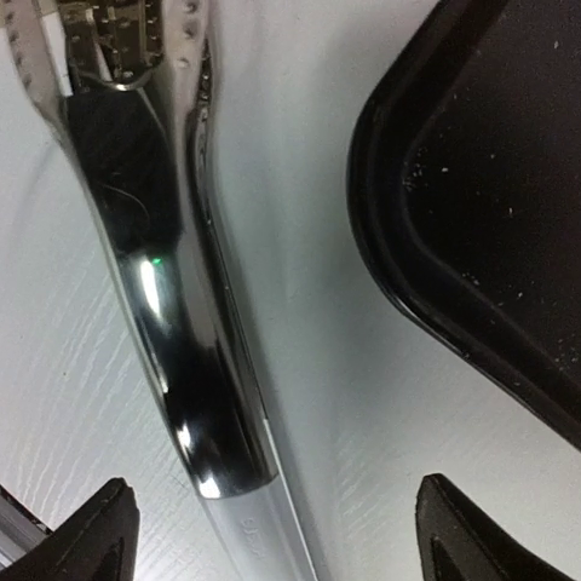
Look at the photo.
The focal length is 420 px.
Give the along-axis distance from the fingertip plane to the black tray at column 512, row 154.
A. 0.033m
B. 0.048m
B.
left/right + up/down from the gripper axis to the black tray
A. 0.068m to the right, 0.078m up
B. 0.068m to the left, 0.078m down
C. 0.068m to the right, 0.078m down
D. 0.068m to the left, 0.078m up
A.
